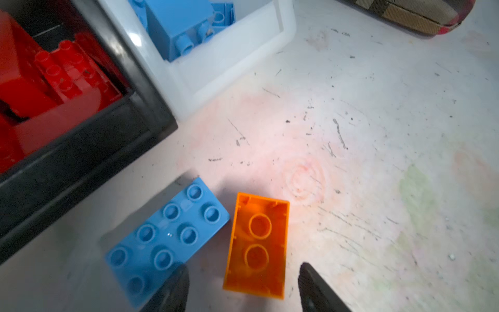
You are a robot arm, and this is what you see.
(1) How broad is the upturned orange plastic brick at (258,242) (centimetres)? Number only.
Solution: 3.1
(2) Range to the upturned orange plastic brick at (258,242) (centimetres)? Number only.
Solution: 9.8
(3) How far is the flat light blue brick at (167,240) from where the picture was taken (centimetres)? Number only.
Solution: 9.5
